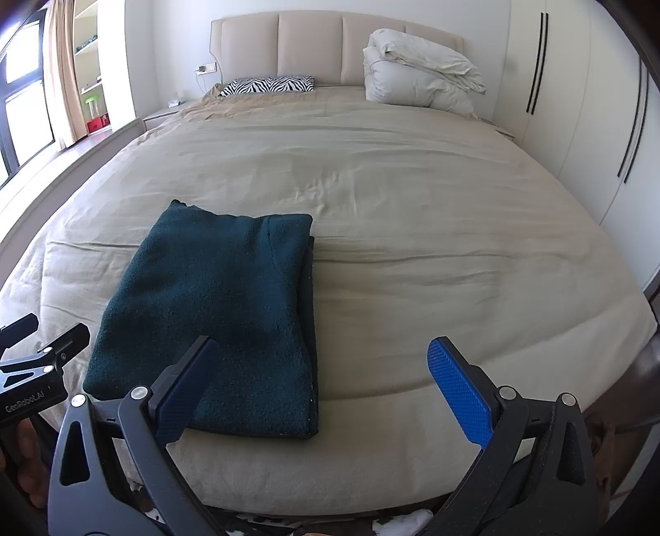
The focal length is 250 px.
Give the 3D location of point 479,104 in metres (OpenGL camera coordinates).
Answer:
(1.485, 1.534, -1.724)

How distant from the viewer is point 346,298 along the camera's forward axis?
11.43 inches

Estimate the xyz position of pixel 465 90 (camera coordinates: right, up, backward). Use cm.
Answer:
(79.7, 98.7, -102.1)

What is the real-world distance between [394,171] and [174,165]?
544 mm

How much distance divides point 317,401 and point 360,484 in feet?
0.290

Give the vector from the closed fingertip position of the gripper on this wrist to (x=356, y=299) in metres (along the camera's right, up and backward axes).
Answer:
(0.037, -0.002, -0.161)

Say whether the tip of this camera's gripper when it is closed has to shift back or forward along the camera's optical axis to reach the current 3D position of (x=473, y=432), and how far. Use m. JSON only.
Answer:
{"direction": "back", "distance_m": 0.069}

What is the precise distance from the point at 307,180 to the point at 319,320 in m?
0.307

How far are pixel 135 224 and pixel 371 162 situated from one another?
1.702 ft

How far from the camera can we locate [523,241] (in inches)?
15.51

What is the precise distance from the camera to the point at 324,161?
0.546 metres

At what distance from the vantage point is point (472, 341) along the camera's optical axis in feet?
0.832

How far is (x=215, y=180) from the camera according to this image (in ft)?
1.558

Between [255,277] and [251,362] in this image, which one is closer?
[251,362]

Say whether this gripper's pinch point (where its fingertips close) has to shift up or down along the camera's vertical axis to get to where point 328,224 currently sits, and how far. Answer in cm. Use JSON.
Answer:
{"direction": "up", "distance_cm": 9.9}

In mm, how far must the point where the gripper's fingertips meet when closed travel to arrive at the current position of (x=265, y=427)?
107

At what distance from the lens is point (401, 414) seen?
0.200 meters

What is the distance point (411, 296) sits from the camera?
11.66 inches

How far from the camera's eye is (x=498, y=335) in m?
0.257

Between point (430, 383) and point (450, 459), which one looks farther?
point (430, 383)

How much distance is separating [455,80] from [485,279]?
132.3 cm

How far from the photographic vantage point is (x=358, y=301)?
28.9 cm

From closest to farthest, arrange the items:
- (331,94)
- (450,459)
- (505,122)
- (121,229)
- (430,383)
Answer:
(450,459) → (430,383) → (121,229) → (331,94) → (505,122)

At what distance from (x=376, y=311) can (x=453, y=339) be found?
0.097 meters

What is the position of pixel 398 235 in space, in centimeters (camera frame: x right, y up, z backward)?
(11.2, 4.6, -37.3)

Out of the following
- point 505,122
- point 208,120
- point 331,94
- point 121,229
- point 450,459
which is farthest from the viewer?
point 505,122
